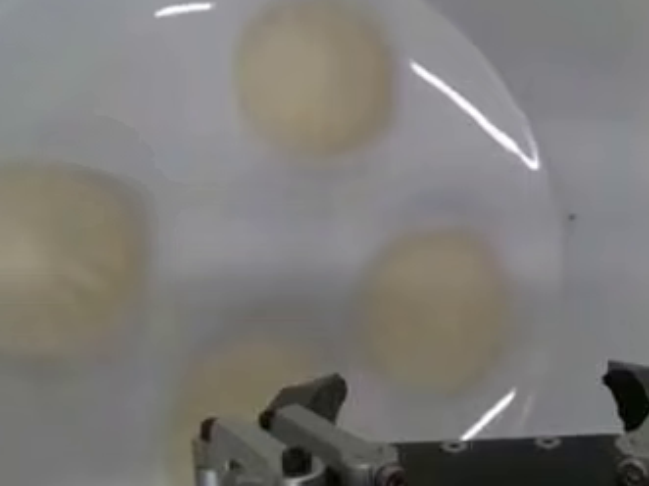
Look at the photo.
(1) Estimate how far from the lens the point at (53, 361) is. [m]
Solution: About 0.309 metres.
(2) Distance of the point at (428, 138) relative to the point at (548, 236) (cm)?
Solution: Best guess: 9.3 centimetres.
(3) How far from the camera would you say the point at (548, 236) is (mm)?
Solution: It's 370 millimetres away.
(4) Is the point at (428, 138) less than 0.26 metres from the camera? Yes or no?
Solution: no
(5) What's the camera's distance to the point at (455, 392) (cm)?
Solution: Maybe 34.7 centimetres.
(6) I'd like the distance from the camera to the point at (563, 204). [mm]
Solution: That's 387 millimetres.
